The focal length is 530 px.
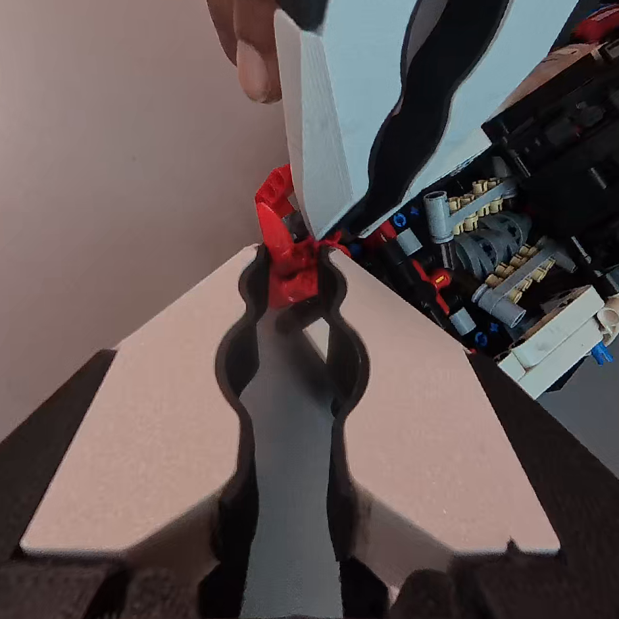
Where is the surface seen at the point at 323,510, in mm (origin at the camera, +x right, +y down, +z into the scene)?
(4, 63, 167)

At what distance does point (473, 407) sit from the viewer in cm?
8.5

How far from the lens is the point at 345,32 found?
94 mm

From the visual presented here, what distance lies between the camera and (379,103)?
10.9 centimetres

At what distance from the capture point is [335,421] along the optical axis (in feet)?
0.58

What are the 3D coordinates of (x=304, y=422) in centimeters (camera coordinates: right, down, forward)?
(-0.2, 3.7, 17.3)

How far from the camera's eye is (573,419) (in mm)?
224

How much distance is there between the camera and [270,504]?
0.16 meters

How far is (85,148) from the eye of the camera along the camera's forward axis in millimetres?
167

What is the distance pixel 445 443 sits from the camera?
0.259 feet

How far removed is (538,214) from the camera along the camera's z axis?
184 millimetres
